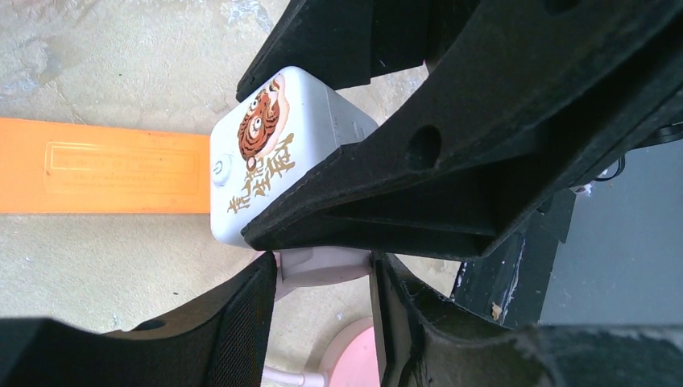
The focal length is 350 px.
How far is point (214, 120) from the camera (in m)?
0.25
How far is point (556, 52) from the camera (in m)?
0.04
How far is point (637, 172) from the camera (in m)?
0.48
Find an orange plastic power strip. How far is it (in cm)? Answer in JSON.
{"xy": [76, 168], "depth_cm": 18.8}
